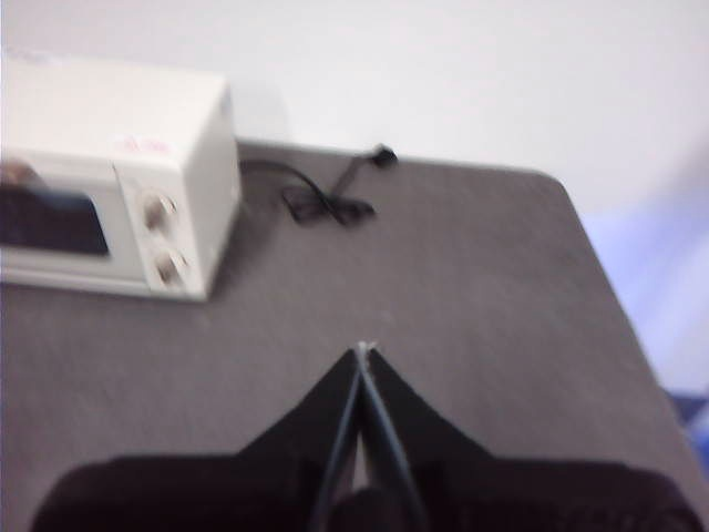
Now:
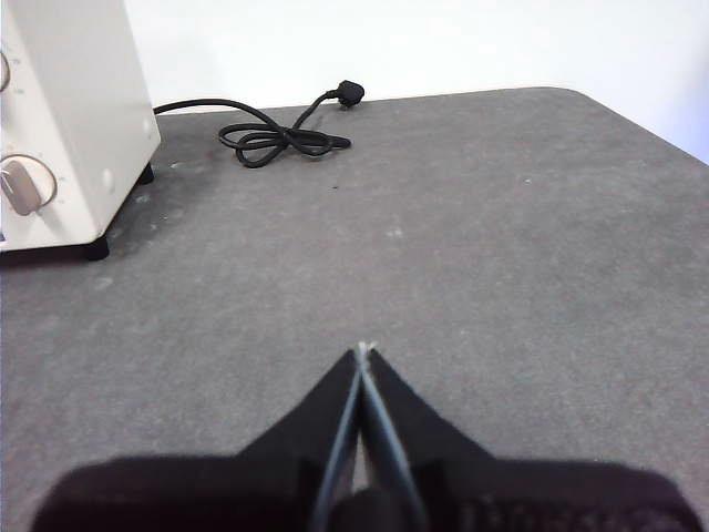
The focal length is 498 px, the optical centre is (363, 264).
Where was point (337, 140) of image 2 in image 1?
[365, 207]
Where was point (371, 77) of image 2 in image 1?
[404, 142]
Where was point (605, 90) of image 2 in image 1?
[587, 184]
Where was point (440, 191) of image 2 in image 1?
[424, 278]
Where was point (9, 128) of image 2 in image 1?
[170, 237]
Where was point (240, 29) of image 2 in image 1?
[310, 94]
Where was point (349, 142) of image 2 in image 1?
[374, 210]
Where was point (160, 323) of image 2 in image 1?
[236, 357]
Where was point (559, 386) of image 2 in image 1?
hidden
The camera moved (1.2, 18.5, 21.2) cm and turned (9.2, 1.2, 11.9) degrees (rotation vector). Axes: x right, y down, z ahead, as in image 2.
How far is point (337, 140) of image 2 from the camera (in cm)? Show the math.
In image 1: (365, 207)
Lens distortion: small
Corrected for the turn = (365, 207) rotated by (-9.2, -1.2, -11.9) degrees = (351, 289)
Shift in y = 289 - 140 = 149 px
Pixels from centre = 289 - 264 = 25 px
Depth = (focal length * move down - pixels from centre * move ahead) / shift = (498 * 18.5 - 25 * 21.2) / 149 = (9213 - 530) / 149 = 8683 / 149 = 58.3 cm
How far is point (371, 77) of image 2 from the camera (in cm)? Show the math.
In image 1: (404, 142)
Lens distortion: small
Corrected for the turn = (404, 142) rotated by (-9.2, -1.2, -11.9) degrees = (375, 219)
Shift in y = 219 - 77 = 142 px
Pixels from centre = 219 - 264 = -45 px
Depth = (focal length * move down - pixels from centre * move ahead) / shift = (498 * 18.5 - (-45) * 21.2) / 142 = (9213 - (-954)) / 142 = 10167 / 142 = 71.6 cm
